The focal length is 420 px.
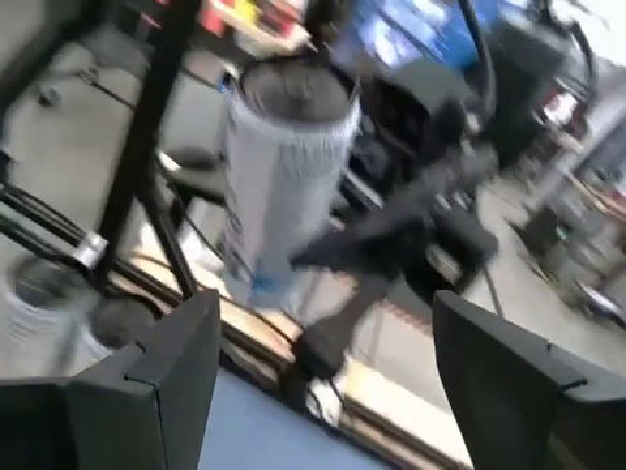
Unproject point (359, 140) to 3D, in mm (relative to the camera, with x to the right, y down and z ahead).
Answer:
(30, -61, 276)

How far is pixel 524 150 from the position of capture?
0.962 ft

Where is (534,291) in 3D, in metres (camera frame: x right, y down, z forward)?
(2.088, 0.538, 4.087)

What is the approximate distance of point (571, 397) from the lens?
2.37 inches

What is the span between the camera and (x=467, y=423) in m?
0.086

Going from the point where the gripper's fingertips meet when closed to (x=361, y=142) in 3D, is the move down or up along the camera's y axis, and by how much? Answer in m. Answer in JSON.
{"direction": "up", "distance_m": 0.079}

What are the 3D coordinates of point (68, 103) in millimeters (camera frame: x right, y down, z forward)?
(-1475, -790, 2456)

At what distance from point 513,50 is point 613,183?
18.177ft

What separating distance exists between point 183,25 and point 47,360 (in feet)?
1.138

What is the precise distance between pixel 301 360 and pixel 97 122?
2405 mm

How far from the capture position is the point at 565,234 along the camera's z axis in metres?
4.683

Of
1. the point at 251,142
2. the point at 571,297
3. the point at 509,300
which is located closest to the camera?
the point at 251,142

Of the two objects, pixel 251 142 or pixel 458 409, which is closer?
pixel 458 409

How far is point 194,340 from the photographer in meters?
0.077

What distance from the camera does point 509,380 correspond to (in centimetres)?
7.4

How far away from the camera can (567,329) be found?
151.10 inches

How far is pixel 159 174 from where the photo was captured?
0.553 metres

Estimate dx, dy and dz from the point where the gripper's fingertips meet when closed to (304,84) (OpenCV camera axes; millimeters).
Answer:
(-9, -86, 80)

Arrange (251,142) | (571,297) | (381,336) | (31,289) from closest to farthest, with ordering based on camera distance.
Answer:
(251,142) < (31,289) < (381,336) < (571,297)

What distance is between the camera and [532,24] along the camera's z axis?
0.898ft

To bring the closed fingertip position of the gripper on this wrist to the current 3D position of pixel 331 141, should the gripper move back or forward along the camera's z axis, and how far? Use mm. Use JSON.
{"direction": "forward", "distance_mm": 66}

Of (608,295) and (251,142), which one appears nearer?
(251,142)

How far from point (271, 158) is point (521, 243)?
5375mm

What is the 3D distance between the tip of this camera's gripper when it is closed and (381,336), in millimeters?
2377

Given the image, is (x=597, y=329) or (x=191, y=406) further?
(x=597, y=329)

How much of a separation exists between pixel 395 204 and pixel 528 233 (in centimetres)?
531.9

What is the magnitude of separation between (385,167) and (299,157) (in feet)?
0.399
